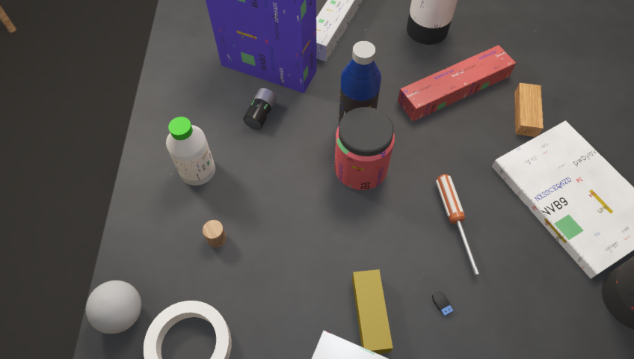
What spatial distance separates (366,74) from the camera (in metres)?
0.699

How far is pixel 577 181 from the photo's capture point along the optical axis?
765mm

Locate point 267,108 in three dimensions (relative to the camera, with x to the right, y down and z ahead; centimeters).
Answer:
(-8.0, -11.4, 82.7)

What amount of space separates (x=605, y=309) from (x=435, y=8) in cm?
52.4

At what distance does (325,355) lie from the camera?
607 mm

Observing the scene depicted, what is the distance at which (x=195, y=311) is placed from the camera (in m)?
0.667

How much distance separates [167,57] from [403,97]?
422mm

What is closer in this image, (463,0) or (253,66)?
(253,66)

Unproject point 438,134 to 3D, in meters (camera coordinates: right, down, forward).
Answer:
(0.197, -0.072, 0.831)

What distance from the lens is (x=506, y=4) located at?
97.7cm

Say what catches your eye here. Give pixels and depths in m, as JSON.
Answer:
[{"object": "bottle", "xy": [359, 80], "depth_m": 0.704}, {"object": "screwdriver", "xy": [454, 211], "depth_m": 0.737}, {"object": "ball", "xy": [113, 307], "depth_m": 0.631}]

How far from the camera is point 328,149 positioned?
818 mm

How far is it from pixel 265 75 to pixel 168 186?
25.1 cm

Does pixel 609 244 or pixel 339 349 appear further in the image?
pixel 609 244

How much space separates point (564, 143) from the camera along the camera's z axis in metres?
0.799

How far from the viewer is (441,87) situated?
835mm

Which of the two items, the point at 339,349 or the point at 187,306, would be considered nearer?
the point at 339,349

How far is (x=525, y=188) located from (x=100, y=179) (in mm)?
1328
